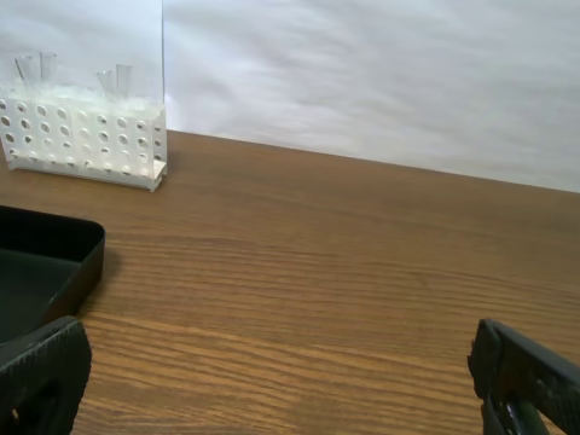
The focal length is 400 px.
### Depth reading at the rack at x=81, y=135? A rough figure will do. Say it as you would aloud.
four hundred thirty-eight millimetres

### How far into the scene is the spot at x=204, y=45, counting from the camera? A rough figure will do. Say it as you would aloud.
five hundred fifty-seven millimetres

### What distance is the spot at x=317, y=369 from the camera at? A rough figure will do. Say it as you would aloud.
two hundred ninety-one millimetres

### The spot at x=23, y=221 — depth? A rough figure will do. Say it as you would aloud.
three hundred twenty-nine millimetres

